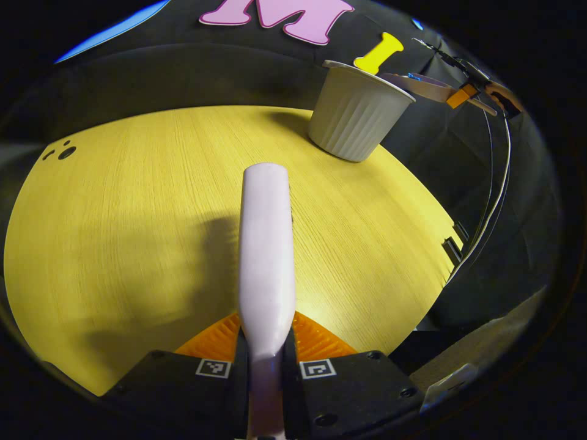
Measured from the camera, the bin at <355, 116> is 13.4 inches away.
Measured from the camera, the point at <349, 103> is 12.7 inches away.
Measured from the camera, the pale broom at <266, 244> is 4.9 inches away.
